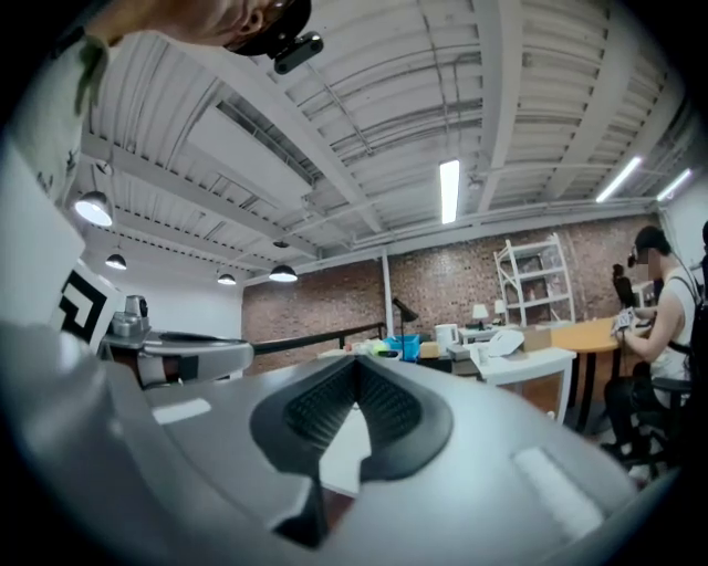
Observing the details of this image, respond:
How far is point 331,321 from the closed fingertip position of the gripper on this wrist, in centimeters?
379.8

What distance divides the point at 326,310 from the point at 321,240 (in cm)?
166.1

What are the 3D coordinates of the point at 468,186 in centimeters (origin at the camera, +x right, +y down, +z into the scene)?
(127.6, -102.1, 155.8)

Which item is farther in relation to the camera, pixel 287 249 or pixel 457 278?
pixel 287 249

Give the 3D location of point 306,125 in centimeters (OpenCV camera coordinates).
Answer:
(-46.5, -139.9, 120.0)

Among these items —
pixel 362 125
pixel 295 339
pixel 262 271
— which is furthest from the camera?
pixel 262 271

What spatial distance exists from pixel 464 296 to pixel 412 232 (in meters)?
1.48

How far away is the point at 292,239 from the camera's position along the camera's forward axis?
134.24 inches

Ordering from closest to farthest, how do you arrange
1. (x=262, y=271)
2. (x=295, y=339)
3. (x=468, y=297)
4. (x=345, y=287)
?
(x=295, y=339) → (x=468, y=297) → (x=345, y=287) → (x=262, y=271)

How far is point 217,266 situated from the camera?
15.056ft

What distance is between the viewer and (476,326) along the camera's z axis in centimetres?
200.1

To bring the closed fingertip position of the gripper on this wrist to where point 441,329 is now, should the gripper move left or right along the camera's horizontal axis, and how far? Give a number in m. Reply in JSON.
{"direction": "right", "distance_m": 0.769}

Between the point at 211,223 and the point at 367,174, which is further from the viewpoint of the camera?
the point at 211,223

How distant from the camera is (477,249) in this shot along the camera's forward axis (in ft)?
8.66

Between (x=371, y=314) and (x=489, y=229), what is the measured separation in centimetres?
285.3

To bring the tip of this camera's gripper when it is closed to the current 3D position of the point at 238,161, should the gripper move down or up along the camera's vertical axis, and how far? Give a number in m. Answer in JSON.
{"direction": "up", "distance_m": 1.189}

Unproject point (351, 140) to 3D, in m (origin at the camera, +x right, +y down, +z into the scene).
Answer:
(-0.064, -1.496, 1.551)

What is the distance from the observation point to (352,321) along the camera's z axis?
3497 mm

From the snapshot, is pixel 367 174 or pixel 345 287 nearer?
pixel 367 174

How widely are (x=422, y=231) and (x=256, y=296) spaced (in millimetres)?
5442

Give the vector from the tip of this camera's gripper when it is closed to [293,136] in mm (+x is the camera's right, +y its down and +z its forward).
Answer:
(-569, -1321, 1092)

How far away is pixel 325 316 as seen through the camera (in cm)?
380.9

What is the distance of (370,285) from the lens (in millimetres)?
3492

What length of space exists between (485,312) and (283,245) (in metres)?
3.29

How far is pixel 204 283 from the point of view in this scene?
13.625ft

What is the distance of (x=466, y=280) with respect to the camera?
2651 millimetres

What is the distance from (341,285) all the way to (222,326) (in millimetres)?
4443
